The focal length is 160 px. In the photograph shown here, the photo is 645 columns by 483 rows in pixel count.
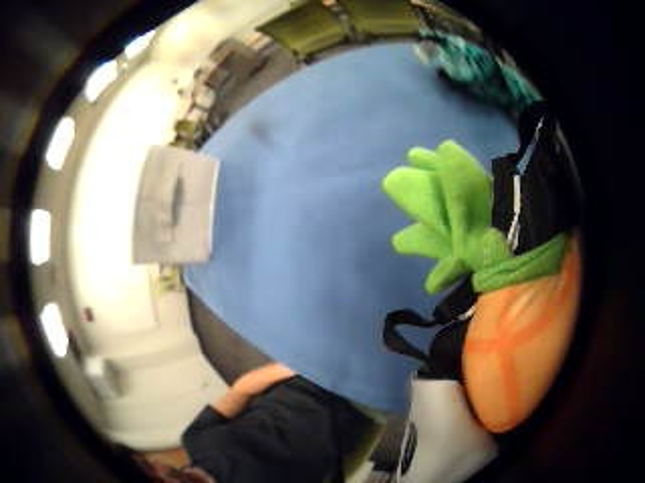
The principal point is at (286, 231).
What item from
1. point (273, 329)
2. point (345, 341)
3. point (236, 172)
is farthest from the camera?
point (236, 172)

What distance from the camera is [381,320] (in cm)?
11.7

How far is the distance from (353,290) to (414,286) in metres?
0.06

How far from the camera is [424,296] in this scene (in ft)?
0.32

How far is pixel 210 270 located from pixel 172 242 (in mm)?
101

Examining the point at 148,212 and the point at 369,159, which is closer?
the point at 369,159

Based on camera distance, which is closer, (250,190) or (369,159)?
(369,159)

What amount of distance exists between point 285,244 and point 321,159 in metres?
0.11

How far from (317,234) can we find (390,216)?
0.07 meters

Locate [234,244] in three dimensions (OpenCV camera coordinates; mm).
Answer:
(-87, 23, 257)

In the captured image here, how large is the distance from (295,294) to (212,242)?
216 mm

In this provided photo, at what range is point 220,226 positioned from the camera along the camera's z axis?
29.0 cm

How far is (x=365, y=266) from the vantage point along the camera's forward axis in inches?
5.20

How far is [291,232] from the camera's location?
0.615ft

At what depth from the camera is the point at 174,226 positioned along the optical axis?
24.8cm

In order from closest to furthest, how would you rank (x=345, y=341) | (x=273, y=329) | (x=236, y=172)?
(x=345, y=341)
(x=273, y=329)
(x=236, y=172)

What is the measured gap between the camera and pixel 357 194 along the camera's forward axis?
5.63 inches

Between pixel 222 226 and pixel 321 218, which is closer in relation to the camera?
pixel 321 218

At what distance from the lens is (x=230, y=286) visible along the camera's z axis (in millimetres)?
256

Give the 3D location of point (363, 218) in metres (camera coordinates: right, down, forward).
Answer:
(0.073, -0.012, 0.139)

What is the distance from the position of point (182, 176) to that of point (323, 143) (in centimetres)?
25.4

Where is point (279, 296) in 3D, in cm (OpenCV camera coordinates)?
(-0.9, 8.5, 19.2)

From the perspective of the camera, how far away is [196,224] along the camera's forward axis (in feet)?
0.92
